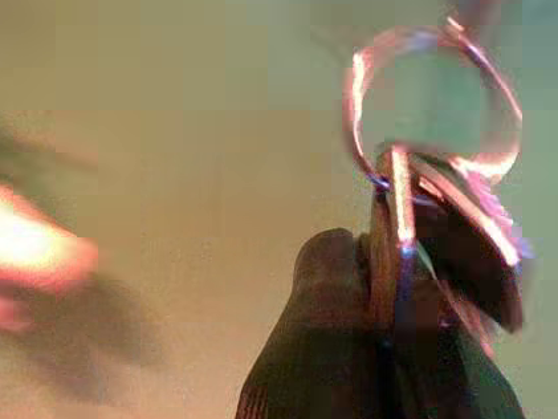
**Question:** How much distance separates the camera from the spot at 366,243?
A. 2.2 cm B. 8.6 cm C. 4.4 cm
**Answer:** B

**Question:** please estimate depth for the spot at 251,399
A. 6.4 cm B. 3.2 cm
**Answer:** A

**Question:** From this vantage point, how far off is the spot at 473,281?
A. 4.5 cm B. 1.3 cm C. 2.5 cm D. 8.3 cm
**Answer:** D

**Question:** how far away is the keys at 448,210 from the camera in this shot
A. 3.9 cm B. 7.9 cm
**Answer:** B

